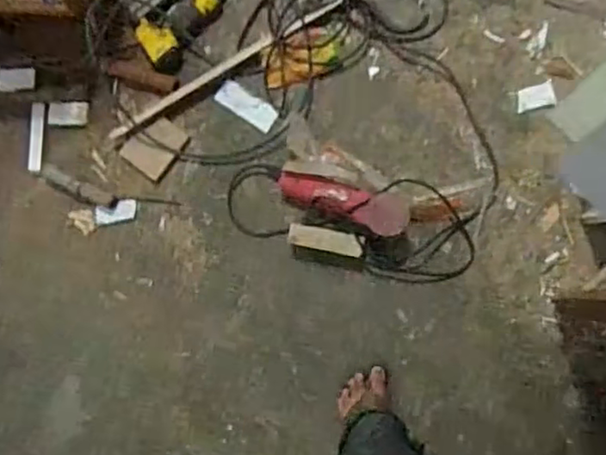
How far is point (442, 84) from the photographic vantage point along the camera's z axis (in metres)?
1.391

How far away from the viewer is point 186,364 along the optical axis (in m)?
1.472

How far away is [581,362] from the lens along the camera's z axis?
131.5 centimetres

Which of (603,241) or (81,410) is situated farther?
(81,410)

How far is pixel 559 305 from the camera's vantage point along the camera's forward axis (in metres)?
1.336

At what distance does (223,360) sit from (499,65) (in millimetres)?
885

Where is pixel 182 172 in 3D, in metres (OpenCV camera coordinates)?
(-0.275, -0.125, 1.478)

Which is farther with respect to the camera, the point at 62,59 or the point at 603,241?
the point at 62,59

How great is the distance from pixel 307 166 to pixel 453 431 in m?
0.629

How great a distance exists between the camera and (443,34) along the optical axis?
1.396 metres

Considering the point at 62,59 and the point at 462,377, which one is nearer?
the point at 462,377

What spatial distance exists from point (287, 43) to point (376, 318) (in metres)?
0.631

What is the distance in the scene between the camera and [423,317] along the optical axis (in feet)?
4.457

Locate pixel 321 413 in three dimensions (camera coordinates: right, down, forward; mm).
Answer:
(40, 397, 1384)

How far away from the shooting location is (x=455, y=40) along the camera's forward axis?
139.3 centimetres

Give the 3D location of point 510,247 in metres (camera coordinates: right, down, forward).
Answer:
(0.435, 0.042, 1.353)

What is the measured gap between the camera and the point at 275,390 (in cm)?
141.9

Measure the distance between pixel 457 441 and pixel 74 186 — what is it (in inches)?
39.76

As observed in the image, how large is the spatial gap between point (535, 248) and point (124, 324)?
0.932m

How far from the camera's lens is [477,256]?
1.368 metres

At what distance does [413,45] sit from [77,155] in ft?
2.638
